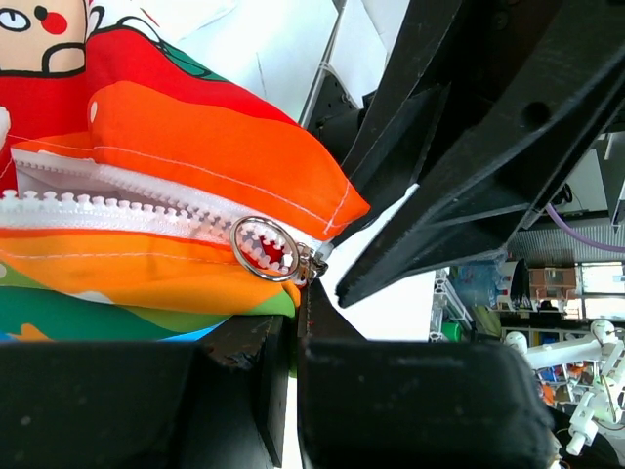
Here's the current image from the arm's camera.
The spot at pixel [321, 294] sits 11.8 centimeters from the camera.
A string stretched from the spot at pixel [596, 63] to the spot at pixel [29, 35] would measure 26.2 centimeters.
Looking through the camera, the spot at pixel [104, 245] is about 9.8 centimeters away.
The spot at pixel [596, 63] and the spot at pixel [29, 35] differ in depth, and the closer of them is the spot at pixel [596, 63].
